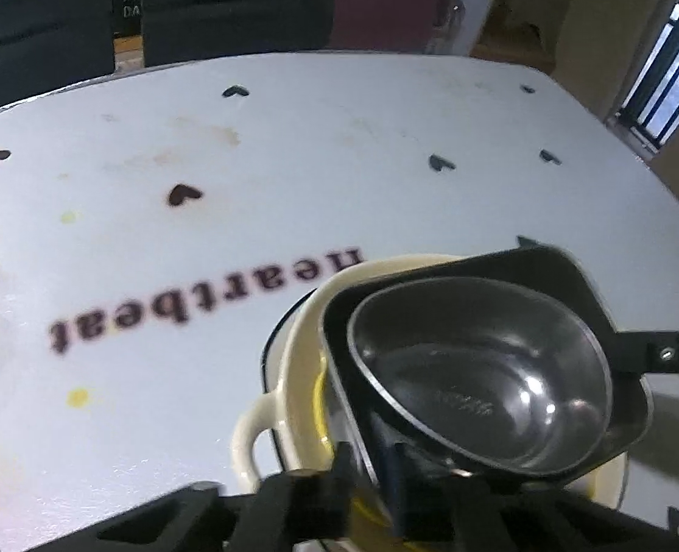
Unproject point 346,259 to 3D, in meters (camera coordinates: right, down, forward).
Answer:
(0.005, -0.012, 0.312)

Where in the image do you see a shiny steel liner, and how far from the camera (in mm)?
(483, 385), 189 mm

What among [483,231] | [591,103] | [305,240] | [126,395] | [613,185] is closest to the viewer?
[126,395]

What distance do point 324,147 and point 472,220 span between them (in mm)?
144

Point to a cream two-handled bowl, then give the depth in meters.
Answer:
[301, 391], 0.179 meters

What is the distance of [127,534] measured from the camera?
0.070 m

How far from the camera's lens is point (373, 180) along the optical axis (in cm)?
37.5

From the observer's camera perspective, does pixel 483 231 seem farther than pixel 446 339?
Yes

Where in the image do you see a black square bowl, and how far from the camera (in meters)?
[550, 269], 0.205 meters

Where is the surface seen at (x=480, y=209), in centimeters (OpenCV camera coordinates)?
(11.9, -6.0, 37.5)

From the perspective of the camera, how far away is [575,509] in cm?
7.3

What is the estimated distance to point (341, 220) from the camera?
336mm

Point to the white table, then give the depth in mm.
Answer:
(313, 159), 380 mm

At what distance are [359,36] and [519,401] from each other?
1.878 metres

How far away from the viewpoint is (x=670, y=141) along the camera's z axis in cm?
182.6

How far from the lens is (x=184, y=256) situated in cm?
29.3

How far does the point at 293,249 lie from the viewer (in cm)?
31.1

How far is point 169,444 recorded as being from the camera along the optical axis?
21.2 cm

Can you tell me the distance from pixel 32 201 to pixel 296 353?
11.18 inches

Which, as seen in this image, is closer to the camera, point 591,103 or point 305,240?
point 305,240

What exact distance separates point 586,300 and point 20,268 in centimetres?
35.7
